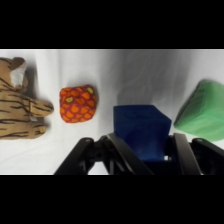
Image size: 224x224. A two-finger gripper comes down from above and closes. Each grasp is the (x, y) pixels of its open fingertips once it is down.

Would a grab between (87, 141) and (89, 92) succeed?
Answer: No

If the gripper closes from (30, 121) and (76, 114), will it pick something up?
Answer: No

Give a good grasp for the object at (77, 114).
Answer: [[54, 105], [103, 104]]

